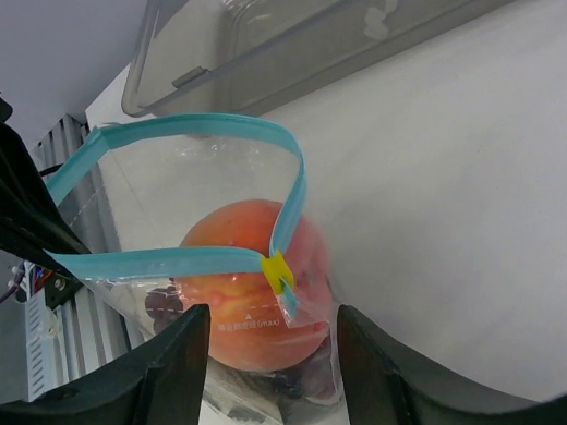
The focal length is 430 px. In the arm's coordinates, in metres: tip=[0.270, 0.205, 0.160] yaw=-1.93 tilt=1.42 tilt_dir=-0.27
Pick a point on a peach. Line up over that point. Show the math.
Peach: at (252, 340)
Where the gripper would land: (398, 394)
Error right in the image ≈ -0.025 m
Error up in the image ≈ 0.004 m
Image right, in the arm's axes = (cos(yaw), sin(yaw)) = (cos(-1.93), sin(-1.93)) = (-0.352, -0.936)
Image up, in the arm's axes = (-sin(yaw), cos(yaw)) = (0.936, -0.352)
Move = error right × image right + error up × image up = -0.025 × (-0.352, -0.936) + 0.004 × (0.936, -0.352) = (0.013, 0.022) m
New position = tip + move = (0.270, 0.205) + (0.013, 0.022) = (0.283, 0.227) m
Distance to move = √(0.013² + 0.022²) = 0.026 m
Lined up before the move (within 0.02 m)? 0.026 ≥ 0.02, so no
